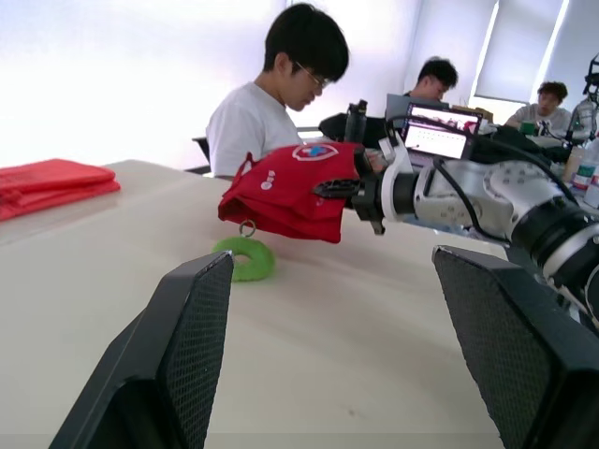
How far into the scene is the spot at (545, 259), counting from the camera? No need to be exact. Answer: It's 0.30 meters away.
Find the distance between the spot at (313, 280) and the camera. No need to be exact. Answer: The depth is 0.43 meters.
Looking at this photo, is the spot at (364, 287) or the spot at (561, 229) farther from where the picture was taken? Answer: The spot at (364, 287), it's more distant.
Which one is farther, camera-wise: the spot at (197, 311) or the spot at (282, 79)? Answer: The farther one is the spot at (282, 79).
